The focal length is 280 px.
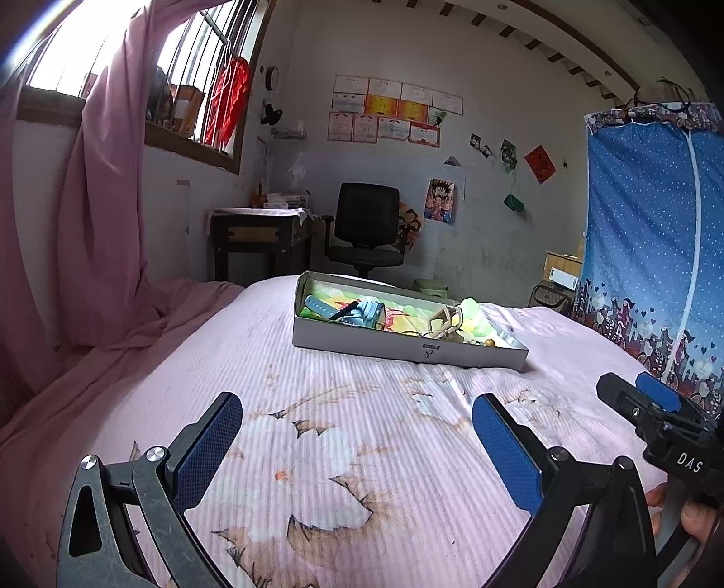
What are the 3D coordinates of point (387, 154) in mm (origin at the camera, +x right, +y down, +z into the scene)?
(249, -1348, 2035)

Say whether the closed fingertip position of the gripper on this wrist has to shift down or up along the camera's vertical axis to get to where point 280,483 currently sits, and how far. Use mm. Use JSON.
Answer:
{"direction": "down", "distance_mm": 64}

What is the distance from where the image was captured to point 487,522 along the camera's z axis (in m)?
0.115

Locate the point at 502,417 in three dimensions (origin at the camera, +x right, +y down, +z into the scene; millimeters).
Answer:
(52, 37, 86)

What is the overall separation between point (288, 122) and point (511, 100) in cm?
218.9

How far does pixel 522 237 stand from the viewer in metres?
2.309

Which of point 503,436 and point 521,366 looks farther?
point 521,366

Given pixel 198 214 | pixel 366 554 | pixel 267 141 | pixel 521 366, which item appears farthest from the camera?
pixel 267 141

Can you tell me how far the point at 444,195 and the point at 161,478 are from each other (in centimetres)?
251.5

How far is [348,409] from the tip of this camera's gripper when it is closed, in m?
0.090

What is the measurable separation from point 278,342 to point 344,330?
0.258 ft

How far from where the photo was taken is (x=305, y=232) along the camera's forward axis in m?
1.653

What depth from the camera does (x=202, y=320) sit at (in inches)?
25.20

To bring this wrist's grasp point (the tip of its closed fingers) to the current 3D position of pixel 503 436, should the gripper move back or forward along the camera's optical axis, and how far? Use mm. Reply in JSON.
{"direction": "back", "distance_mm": 51}

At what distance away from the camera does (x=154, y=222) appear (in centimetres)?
66.1

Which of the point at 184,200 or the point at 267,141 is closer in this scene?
the point at 184,200

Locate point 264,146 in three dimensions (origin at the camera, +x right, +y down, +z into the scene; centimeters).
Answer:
(-66.2, -120.4, 163.5)

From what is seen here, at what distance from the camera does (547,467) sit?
5.7 cm

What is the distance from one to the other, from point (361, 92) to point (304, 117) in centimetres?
54.2

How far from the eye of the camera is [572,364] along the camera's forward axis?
40.4cm

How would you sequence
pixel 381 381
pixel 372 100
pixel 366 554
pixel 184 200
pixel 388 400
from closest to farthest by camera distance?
1. pixel 366 554
2. pixel 388 400
3. pixel 381 381
4. pixel 184 200
5. pixel 372 100

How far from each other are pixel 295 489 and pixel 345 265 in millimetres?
2199

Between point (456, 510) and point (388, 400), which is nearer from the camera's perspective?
point (456, 510)

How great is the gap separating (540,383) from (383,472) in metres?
0.312

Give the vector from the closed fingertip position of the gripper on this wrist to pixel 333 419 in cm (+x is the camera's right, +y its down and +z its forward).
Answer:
(-1.8, 4.3, 6.6)

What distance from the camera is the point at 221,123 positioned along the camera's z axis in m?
1.028

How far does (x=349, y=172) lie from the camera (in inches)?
81.35
